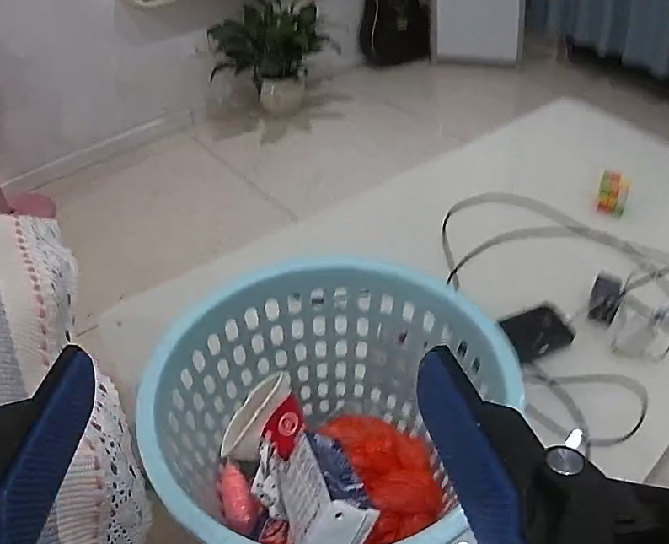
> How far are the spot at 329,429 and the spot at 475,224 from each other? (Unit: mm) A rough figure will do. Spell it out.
Five hundred fifty-three millimetres.
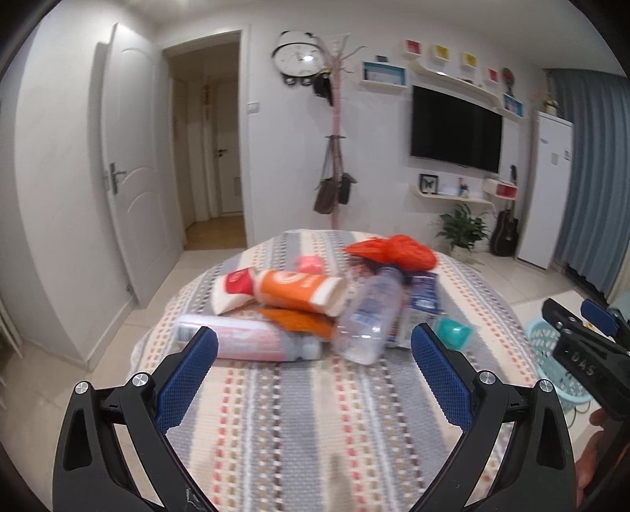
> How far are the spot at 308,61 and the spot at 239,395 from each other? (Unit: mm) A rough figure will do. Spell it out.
Two thousand one hundred one millimetres.
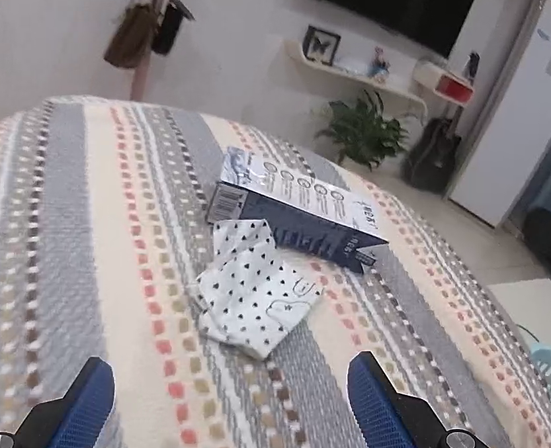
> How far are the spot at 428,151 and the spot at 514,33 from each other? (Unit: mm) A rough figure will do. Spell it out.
One thousand one hundred seventy-five millimetres.
